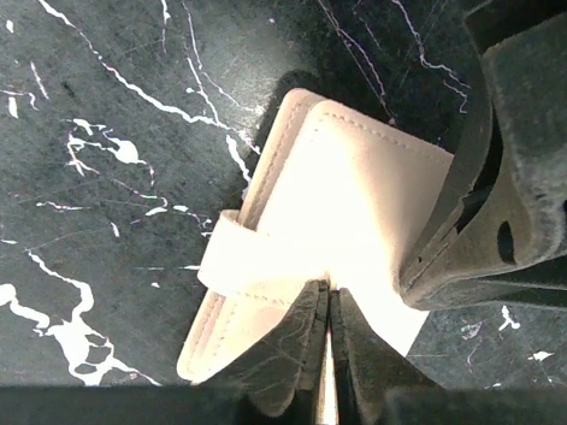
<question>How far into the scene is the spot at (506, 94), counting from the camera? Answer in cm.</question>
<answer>About 5.9 centimeters.</answer>
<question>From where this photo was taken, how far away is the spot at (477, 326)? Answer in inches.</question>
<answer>About 8.2 inches.</answer>
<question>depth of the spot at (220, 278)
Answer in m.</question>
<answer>About 0.152 meters.</answer>
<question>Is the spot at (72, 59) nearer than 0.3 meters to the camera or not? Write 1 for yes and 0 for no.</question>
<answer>1</answer>
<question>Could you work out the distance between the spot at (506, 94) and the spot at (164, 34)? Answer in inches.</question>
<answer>About 4.1 inches.</answer>
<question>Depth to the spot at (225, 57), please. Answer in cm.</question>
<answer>About 14.6 centimeters.</answer>
